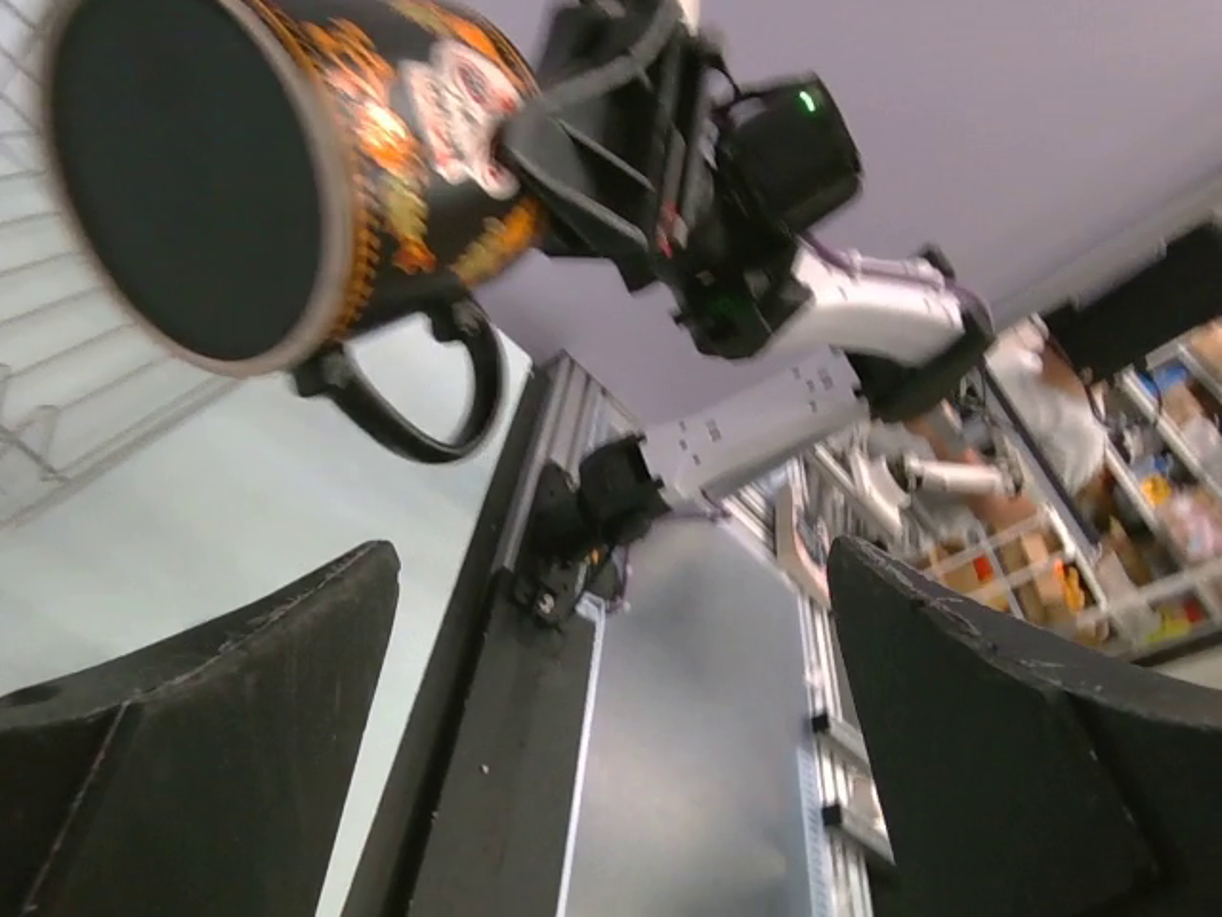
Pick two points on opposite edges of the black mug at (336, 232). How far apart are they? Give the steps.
Real size ≈ 14.7 cm
Opposite edges: (77, 232), (541, 232)
Size in the image = 541 − 77 = 464 px
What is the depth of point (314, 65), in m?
0.18
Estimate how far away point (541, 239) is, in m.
0.29
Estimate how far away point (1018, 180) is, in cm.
77.6
